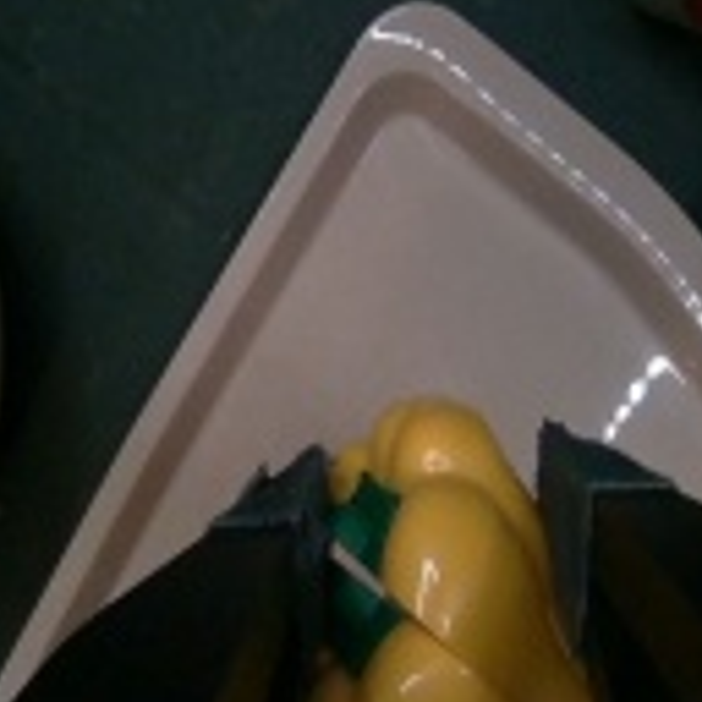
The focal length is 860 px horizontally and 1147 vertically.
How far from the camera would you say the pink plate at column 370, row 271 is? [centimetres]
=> It's 24.0 cm away.
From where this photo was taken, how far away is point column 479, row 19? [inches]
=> About 9.4 in from the camera.
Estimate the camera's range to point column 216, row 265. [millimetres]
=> It's roughly 244 mm from the lens.
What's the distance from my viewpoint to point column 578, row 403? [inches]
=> I'd say 9.3 in.
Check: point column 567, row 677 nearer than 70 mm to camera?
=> No.
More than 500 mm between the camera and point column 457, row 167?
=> No.
